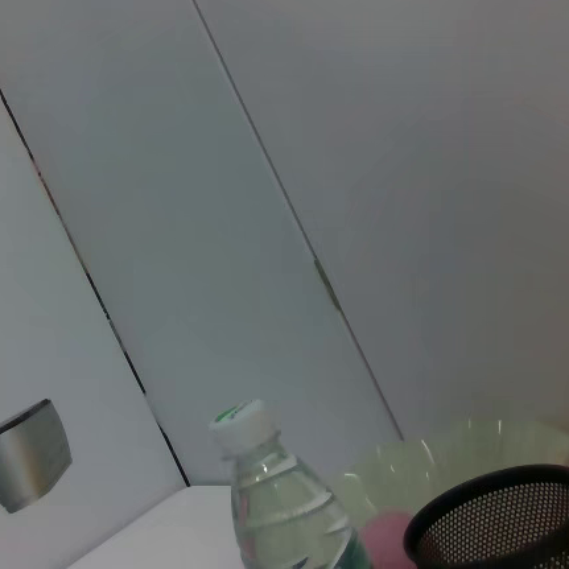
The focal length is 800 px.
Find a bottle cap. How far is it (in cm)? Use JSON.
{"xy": [244, 427], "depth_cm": 39.6}
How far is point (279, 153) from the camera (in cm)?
65.3
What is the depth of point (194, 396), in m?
0.908
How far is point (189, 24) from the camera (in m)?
0.678
